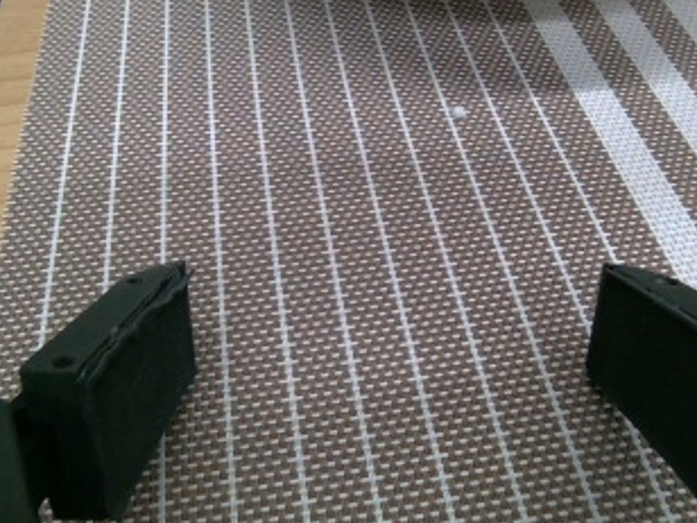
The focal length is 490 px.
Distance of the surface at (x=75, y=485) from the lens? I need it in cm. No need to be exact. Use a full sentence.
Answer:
The surface at (x=75, y=485) sits 6 cm from the camera.
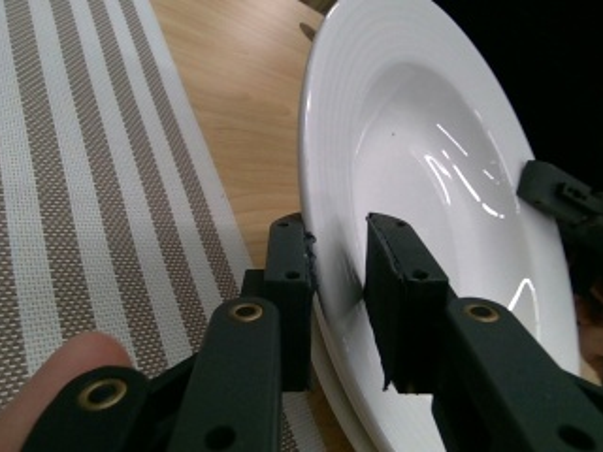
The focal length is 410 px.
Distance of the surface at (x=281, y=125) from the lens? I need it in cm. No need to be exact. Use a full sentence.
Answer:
The surface at (x=281, y=125) sits 32 cm from the camera.
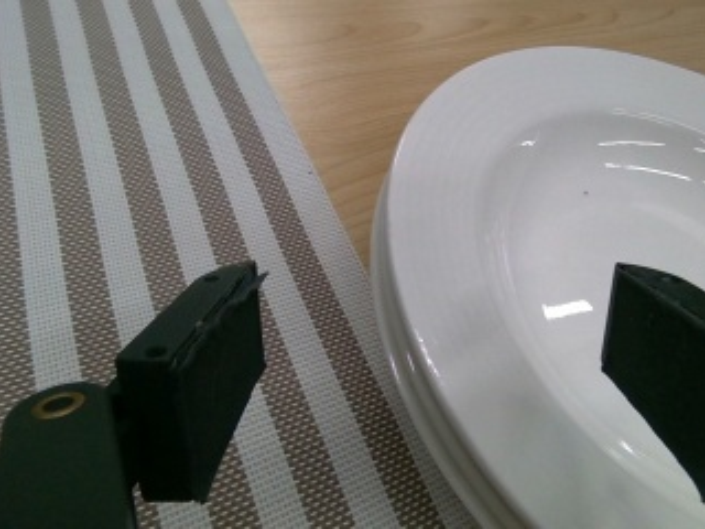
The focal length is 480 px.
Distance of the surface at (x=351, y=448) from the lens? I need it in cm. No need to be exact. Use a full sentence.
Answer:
The surface at (x=351, y=448) sits 14 cm from the camera.
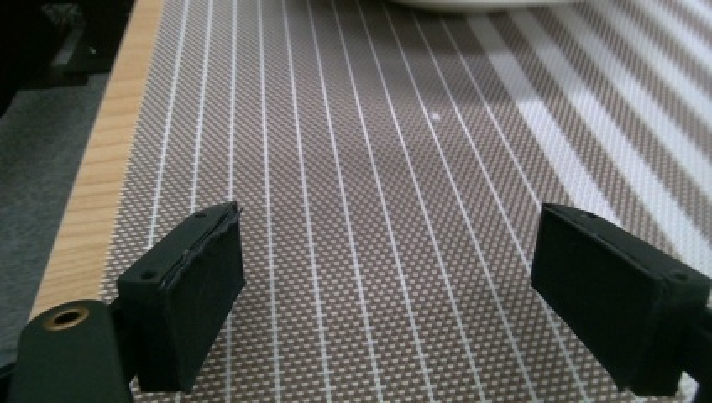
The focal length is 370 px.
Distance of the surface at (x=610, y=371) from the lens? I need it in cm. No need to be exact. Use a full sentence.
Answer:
The surface at (x=610, y=371) sits 7 cm from the camera.
